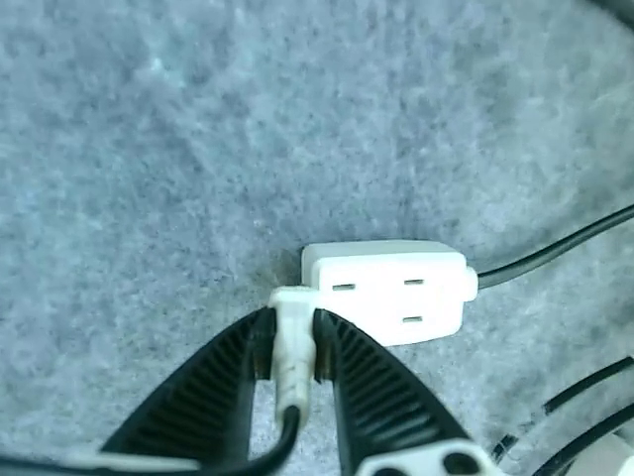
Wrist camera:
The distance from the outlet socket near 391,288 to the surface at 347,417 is 5 cm.
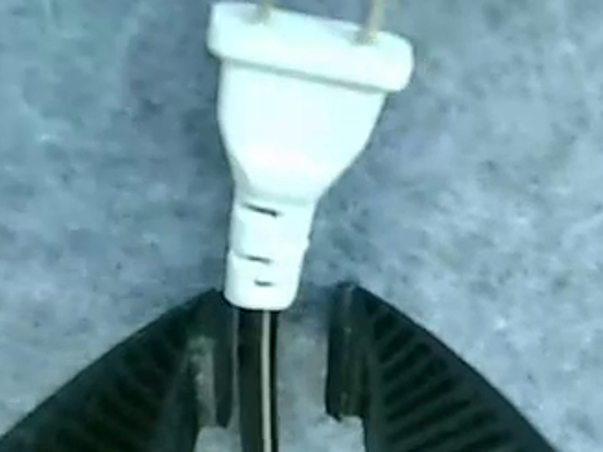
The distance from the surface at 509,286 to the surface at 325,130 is 4 cm.
